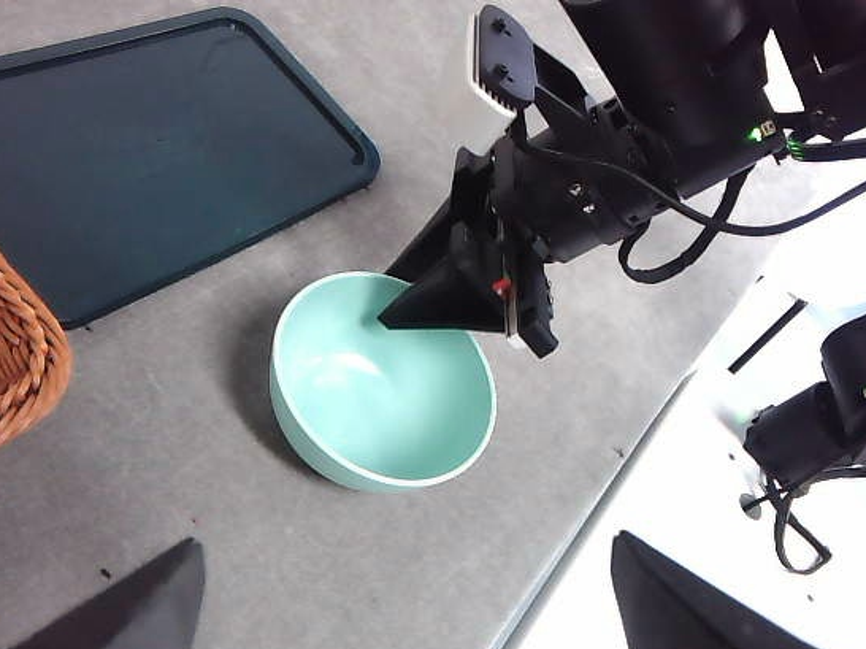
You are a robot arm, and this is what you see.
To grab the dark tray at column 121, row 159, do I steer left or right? left
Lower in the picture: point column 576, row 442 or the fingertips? the fingertips
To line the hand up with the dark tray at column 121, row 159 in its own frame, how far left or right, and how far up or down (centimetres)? 16.5 to the left; 4.6 up
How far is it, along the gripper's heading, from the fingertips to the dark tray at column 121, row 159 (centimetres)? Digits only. 32.4
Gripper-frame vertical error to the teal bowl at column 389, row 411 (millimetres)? 88 down
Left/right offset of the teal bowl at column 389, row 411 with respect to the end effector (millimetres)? 13 to the left
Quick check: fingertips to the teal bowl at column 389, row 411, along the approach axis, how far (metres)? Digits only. 0.271
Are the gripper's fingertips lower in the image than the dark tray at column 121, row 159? yes
